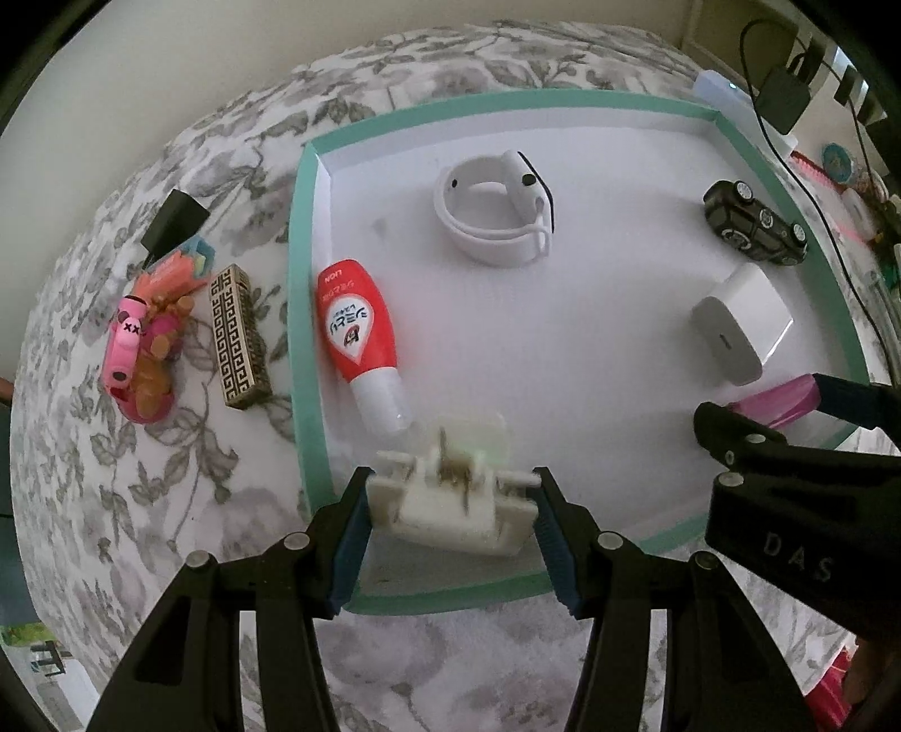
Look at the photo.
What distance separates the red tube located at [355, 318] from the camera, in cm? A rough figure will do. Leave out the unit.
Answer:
13
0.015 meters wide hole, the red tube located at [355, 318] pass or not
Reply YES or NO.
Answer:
NO
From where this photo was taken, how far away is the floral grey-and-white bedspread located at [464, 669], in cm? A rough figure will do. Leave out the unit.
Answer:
11
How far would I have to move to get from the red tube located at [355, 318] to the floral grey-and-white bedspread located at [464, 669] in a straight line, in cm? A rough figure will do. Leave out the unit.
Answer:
16
